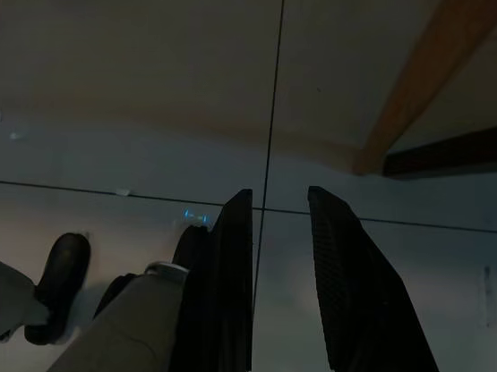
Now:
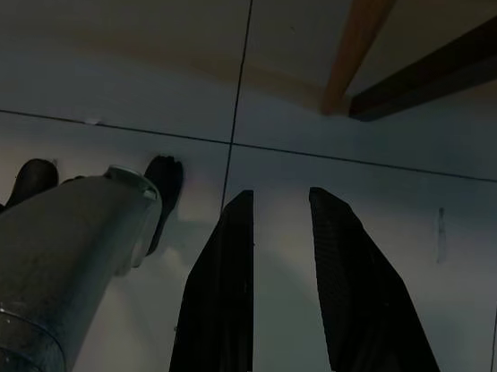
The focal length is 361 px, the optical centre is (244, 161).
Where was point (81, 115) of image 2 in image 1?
[112, 187]
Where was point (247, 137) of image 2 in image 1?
[278, 201]
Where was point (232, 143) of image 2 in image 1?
[264, 209]
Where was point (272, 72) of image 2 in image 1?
[301, 134]
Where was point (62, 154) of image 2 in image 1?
[94, 227]
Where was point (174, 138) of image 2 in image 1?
[205, 206]
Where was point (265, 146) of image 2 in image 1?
[298, 210]
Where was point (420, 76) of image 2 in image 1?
[464, 151]
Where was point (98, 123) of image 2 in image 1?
[129, 194]
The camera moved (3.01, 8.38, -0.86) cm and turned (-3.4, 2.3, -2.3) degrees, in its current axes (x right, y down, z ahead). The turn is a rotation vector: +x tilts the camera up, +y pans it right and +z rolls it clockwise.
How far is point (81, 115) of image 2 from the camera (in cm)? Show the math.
Same point in image 1: (112, 187)
Lens distortion: small
Without the rotation = (112, 187) rotated by (3.4, -2.3, 2.3) degrees = (95, 160)
Shift in y = 160 - 115 = 45 px
Pixels from centre = 160 - 161 = -1 px
Depth = (focal length * move down - pixels from centre * move ahead) / shift = (361 * 8.38 - (-1) * (-0.86)) / 45 = (3025.18 - 0.86) / 45 = 3024.32 / 45 = 67.2 cm
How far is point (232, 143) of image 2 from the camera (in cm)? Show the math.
Same point in image 1: (264, 209)
Lens distortion: small
Without the rotation = (264, 209) rotated by (3.4, -2.3, 2.3) degrees = (248, 188)
Shift in y = 188 - 143 = 45 px
Pixels from centre = 188 - 161 = 27 px
Depth = (focal length * move down - pixels from centre * move ahead) / shift = (361 * 8.38 - 27 * (-0.86)) / 45 = (3025.18 - (-23.22)) / 45 = 3048.4 / 45 = 67.7 cm
